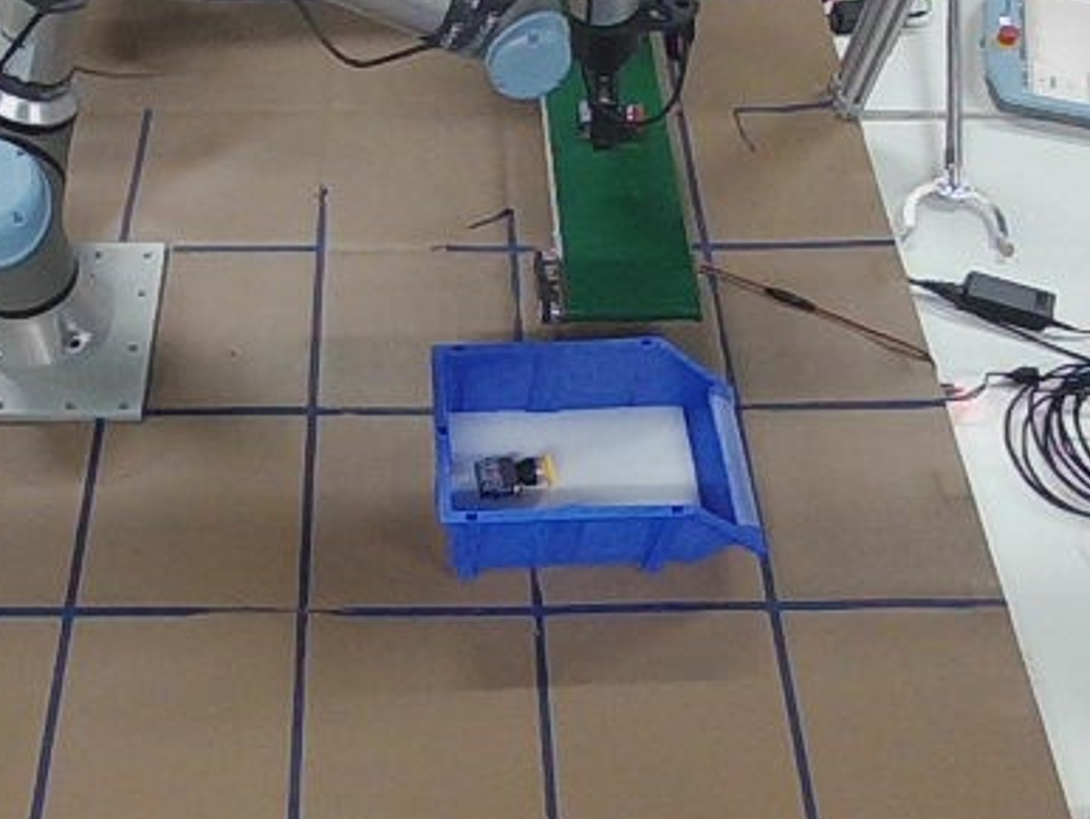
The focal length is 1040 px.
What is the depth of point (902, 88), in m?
1.537
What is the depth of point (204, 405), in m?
1.186
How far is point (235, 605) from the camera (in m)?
1.066
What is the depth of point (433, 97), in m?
1.427
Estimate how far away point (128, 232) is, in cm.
130.9
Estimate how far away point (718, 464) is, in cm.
107.8
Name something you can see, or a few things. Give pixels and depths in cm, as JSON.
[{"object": "yellow push button", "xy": [495, 475], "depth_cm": 107.3}, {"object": "black power adapter", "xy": [1023, 303], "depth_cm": 131.6}, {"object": "red black wire pair", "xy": [766, 289], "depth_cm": 125.9}, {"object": "teach pendant", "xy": [1051, 52], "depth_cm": 152.7}, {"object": "white foam pad right bin", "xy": [605, 458], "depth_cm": 111.2}]
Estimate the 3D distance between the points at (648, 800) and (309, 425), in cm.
52.9
